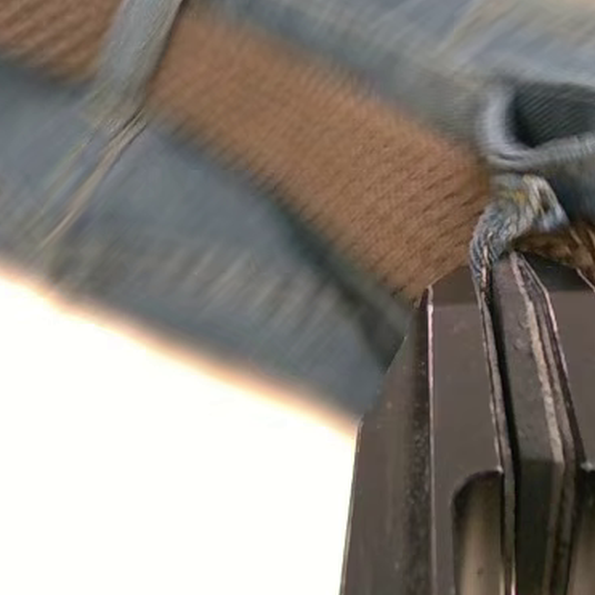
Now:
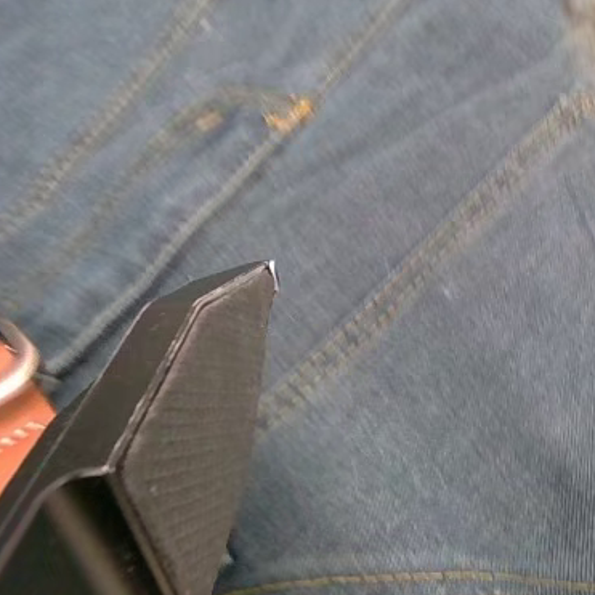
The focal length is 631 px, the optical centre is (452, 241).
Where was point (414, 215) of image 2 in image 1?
hidden
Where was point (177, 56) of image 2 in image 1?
hidden
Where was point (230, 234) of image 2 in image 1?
hidden
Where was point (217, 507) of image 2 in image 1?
on the gripper
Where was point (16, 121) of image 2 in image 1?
out of view
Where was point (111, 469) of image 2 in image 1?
on the gripper
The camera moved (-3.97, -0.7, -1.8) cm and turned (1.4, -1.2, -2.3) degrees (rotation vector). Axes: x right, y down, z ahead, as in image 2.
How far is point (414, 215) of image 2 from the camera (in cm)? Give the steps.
Same point in image 1: hidden, so can't triangulate
Depth by eye ≈ 23.3 cm
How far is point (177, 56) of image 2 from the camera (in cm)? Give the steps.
Same point in image 1: hidden, so can't triangulate
Depth by eye ≈ 28.7 cm
